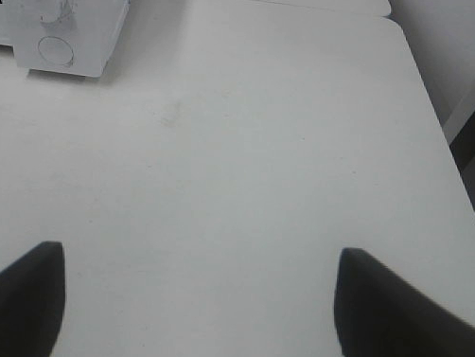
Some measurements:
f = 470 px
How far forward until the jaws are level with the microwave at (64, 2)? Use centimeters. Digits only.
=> 37.3
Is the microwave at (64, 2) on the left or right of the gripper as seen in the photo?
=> left
